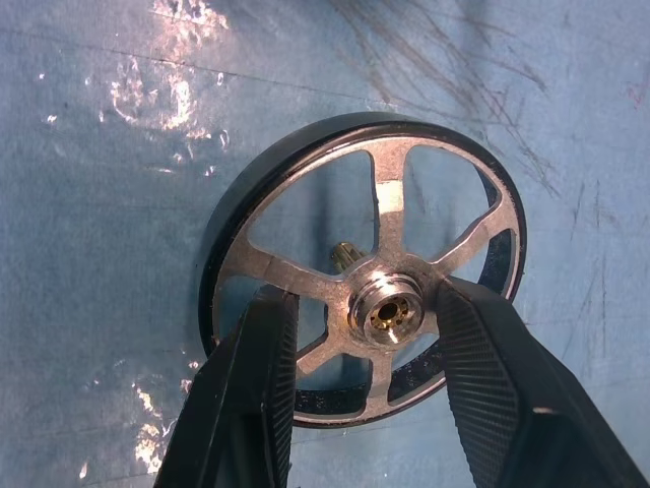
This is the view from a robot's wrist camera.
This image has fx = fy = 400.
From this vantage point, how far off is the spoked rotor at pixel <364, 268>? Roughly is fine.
About 0.09 meters.

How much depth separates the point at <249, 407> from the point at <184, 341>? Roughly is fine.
About 0.05 meters.

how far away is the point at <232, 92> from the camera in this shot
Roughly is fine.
About 0.11 meters.

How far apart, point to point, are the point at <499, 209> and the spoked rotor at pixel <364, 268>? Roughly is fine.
About 0.04 meters.

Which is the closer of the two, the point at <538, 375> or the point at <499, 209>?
The point at <538, 375>.

